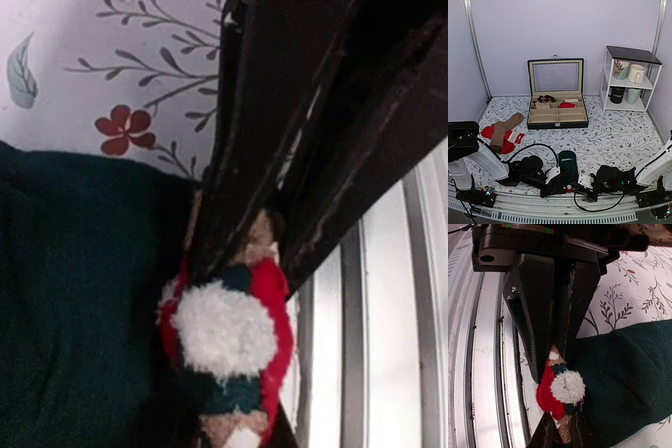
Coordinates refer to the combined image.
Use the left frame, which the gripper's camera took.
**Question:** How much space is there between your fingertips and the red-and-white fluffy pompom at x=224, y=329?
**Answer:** Approximately 31 mm.

